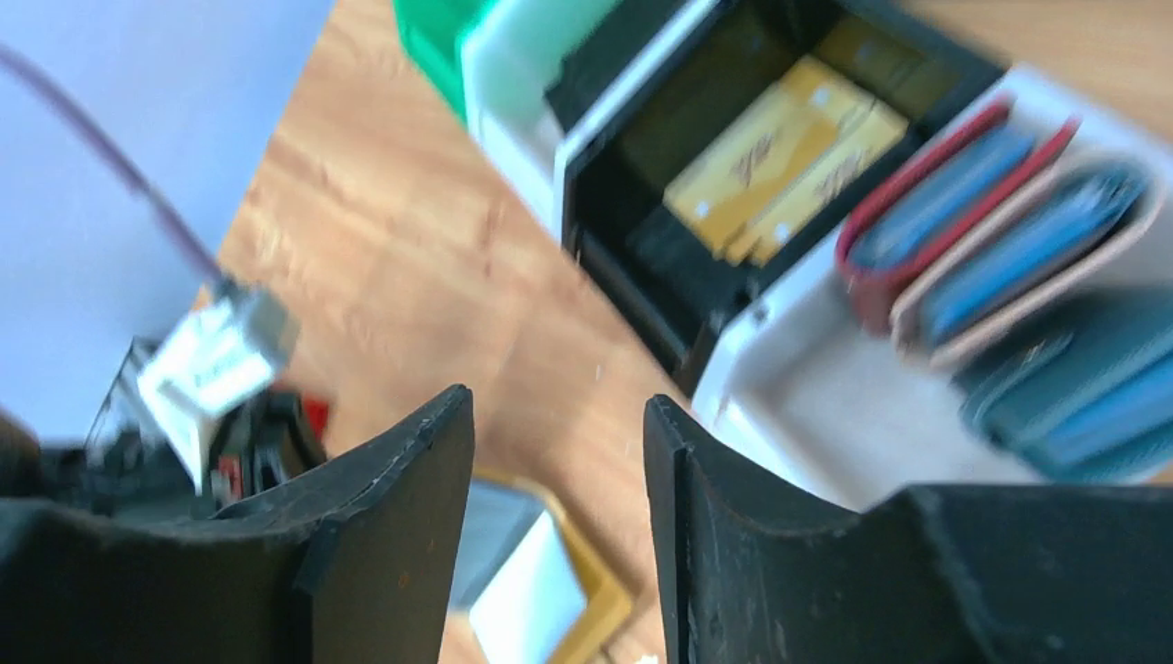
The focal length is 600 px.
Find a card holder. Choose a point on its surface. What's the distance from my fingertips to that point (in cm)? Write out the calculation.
Where the fingertips would meet: at (556, 400), depth ≈ 14.9 cm
Card holder: at (955, 183), depth ≈ 18.9 cm
Ahead = object depth - fingertip depth = 18.9 - 14.9 = 4.0 cm
Right of the fingertips ≈ 12.6 cm
Down from the fingertips ≈ -6.5 cm
Distance = √(ahead² + right² + down²) = √(4.0² + 12.6² + (-6.5)²) = 14.7 cm
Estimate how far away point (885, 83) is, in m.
0.28
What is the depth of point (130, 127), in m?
0.54
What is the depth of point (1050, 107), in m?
0.20
